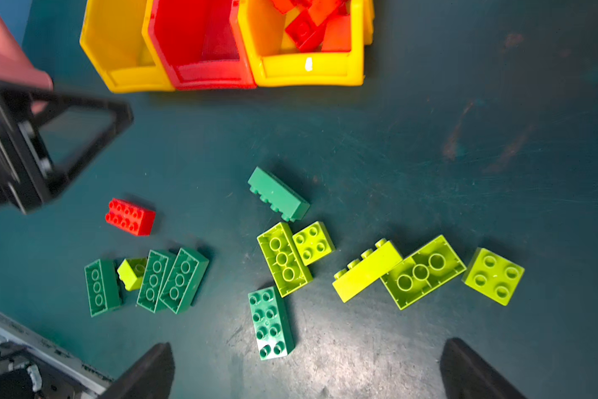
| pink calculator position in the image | Not in the image. |
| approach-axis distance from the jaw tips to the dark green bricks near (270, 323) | 15.0 cm. |
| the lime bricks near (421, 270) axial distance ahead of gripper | 14.3 cm. |
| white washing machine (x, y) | Not found. |
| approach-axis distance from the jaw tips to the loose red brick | 26.7 cm. |
